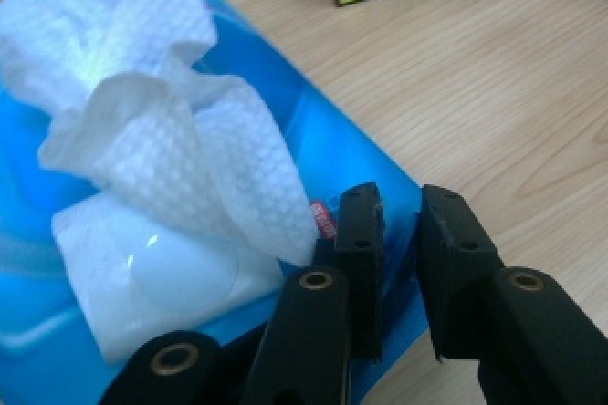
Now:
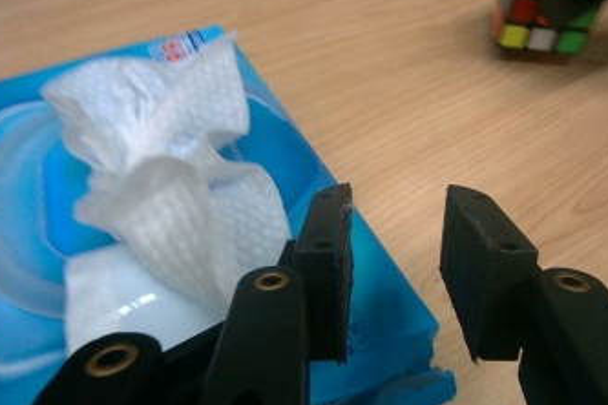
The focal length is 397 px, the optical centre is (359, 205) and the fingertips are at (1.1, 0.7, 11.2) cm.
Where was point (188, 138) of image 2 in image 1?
[151, 64]
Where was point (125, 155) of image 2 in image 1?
[84, 95]
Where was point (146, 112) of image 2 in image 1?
[94, 41]
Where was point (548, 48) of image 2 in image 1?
out of view
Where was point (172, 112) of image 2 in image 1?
[124, 36]
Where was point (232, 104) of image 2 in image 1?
[192, 15]
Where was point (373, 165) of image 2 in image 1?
[368, 99]
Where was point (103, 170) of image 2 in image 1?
[61, 111]
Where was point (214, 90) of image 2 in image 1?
[166, 1]
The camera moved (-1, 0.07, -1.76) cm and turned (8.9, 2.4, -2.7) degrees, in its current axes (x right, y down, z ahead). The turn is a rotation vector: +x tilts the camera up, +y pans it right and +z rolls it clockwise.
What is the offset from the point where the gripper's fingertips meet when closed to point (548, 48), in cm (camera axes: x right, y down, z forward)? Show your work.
In image 1: out of view, so can't triangulate
Depth ~ 26.0 cm
Right of the camera ~ 12.5 cm
Down from the camera ~ -10.4 cm
Offset = (right, down, depth) - fingertips = (12.5, -10.4, 26.0) - (1.1, 0.7, 11.2) = (11.4, -11.1, 14.8) cm
Between the fingers? no
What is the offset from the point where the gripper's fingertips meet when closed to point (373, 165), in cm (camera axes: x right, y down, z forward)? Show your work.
In image 1: (368, 99)
Lens distortion: small
With the camera's turn undone = (368, 99) rotated by (-8.9, -2.4, 2.7) degrees = (355, 163)
Parallax in x = 355 - 373 = -18 px
Pixels from centre = 355 - 359 = -4 px
Depth = (focal length * move right - pixels from centre * move ahead) / parallax = (397 * (-1) - (-4) * (-1.76)) / (-18) = (-397 - 7.04) / (-18) = -404.04 / (-18) = 22.4 cm
Right of the camera = (x - centre x) * depth / focal length = (373 - 359) * 22.4 / 397 = 0.8 cm
Down from the camera = (y - centre y) * depth / focal length = (165 - 205) * 22.4 / 397 = -2.3 cm
Offset = (right, down, depth) - fingertips = (0.8, -2.3, 22.4) - (1.1, 0.7, 11.2) = (-0.3, -3.0, 11.2) cm
Between the fingers? no
